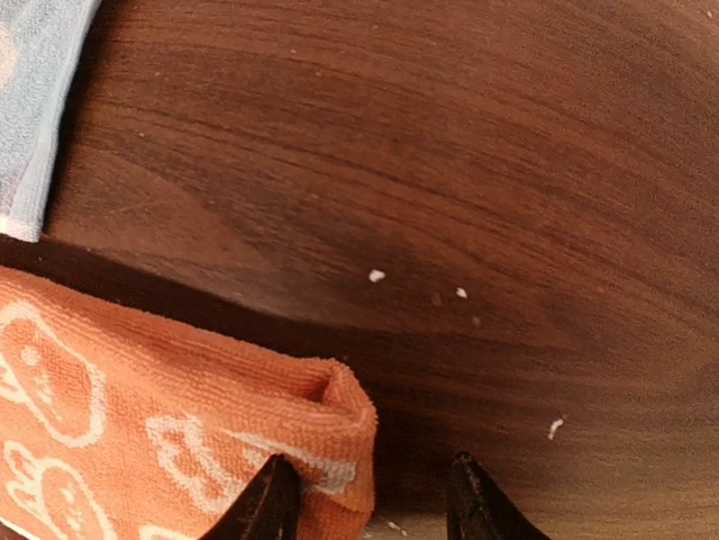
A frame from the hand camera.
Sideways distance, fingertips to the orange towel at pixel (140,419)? left by 2.4 in
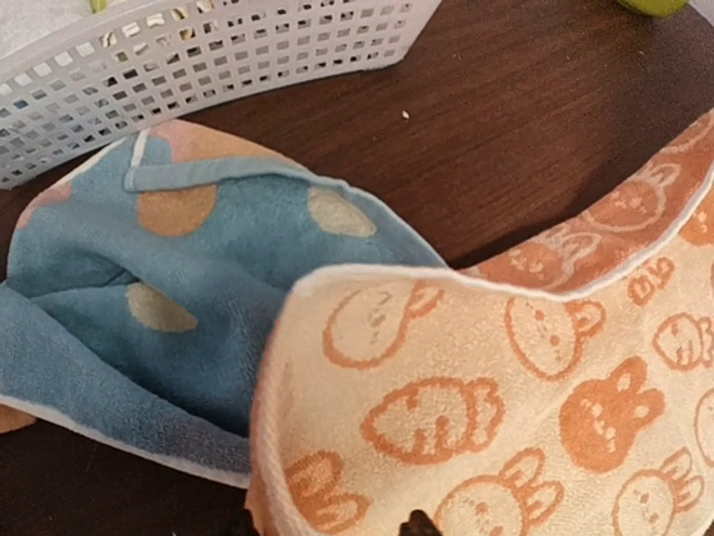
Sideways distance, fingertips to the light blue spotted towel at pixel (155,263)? left by 2.9 in
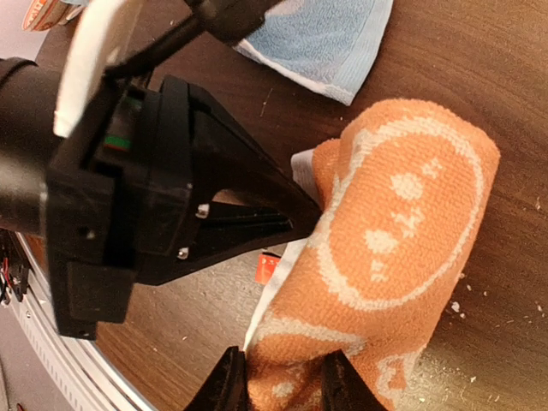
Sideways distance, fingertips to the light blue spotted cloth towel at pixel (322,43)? right by 0.9 in
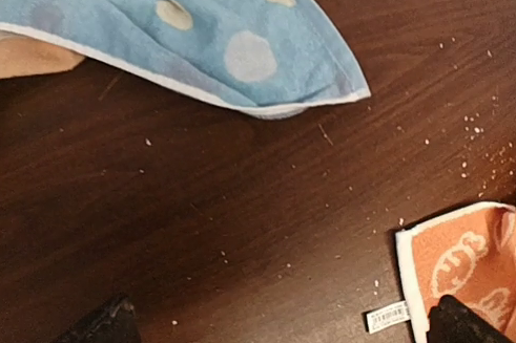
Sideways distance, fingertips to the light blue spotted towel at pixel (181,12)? left by 3.2 in
